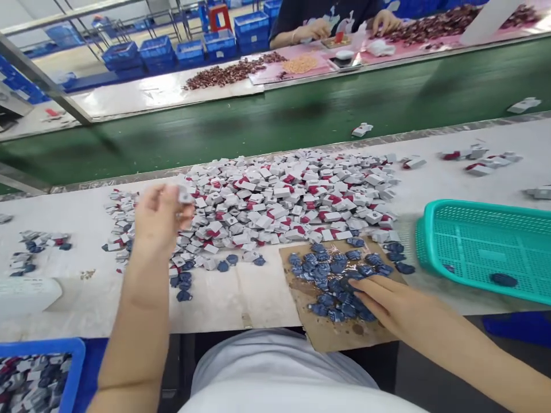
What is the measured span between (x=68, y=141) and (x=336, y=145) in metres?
1.001

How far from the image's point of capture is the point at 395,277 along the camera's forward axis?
0.321 metres

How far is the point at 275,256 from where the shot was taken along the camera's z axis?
32.3 centimetres

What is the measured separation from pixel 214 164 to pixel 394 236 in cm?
35.3

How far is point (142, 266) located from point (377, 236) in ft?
1.120

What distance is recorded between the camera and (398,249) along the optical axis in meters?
0.339

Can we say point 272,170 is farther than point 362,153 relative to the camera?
No

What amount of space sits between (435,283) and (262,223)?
0.274 m

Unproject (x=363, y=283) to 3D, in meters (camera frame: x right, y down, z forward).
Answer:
(0.103, 0.128, 0.259)

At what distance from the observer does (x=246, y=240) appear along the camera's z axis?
286mm

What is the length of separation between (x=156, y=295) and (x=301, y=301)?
206 millimetres

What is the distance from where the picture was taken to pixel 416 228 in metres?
0.373

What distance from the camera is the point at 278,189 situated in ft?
1.010

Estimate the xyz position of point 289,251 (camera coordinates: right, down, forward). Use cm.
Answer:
(2.0, 10.2, 32.7)

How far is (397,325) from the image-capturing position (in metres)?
0.219

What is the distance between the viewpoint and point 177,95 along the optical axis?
66.4cm

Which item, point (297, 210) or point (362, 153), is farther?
point (362, 153)

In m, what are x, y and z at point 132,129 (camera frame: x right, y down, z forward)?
(-0.571, -0.420, 0.620)

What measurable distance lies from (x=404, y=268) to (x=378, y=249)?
1.72 inches

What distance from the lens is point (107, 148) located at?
2.080 feet
